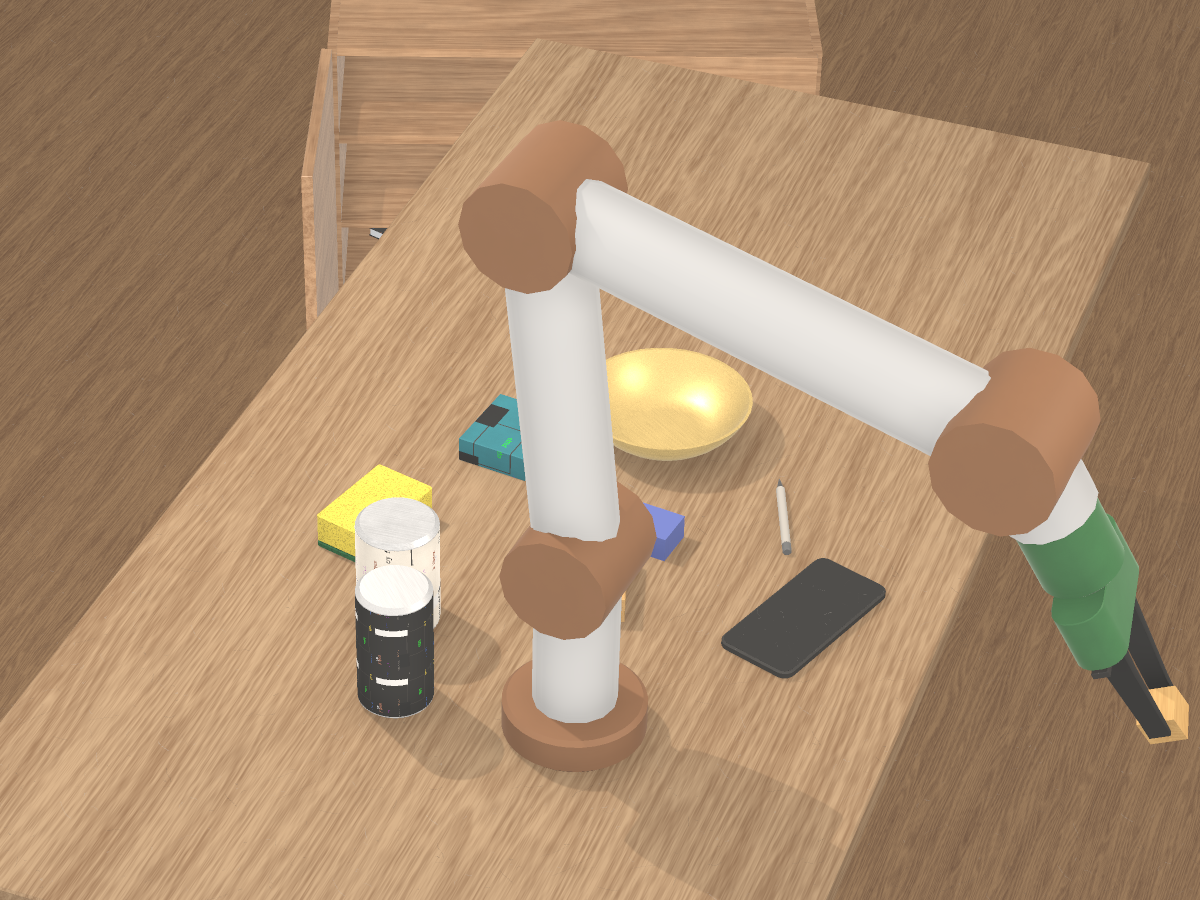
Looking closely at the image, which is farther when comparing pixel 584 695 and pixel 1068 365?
pixel 584 695

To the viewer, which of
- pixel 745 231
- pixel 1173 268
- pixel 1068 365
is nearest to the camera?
pixel 1068 365

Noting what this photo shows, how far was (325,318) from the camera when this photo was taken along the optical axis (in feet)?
10.707

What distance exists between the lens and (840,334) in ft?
7.695

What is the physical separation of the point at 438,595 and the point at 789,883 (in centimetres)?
43.7

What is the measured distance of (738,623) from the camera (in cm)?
288.1

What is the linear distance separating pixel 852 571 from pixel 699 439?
0.243 m

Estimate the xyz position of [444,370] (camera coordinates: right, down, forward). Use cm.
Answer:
(-15.3, -7.8, 319.6)

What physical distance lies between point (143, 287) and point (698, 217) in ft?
5.616

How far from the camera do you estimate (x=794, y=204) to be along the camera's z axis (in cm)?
345.8

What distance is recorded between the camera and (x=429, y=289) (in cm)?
331.0

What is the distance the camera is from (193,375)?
476.3 centimetres

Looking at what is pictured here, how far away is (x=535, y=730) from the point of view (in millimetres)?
2719

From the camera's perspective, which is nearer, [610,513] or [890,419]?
[890,419]

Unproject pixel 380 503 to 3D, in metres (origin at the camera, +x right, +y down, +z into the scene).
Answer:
(-0.192, 0.047, 2.841)

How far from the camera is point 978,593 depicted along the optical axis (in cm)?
440.0

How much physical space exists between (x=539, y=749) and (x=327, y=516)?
353 millimetres
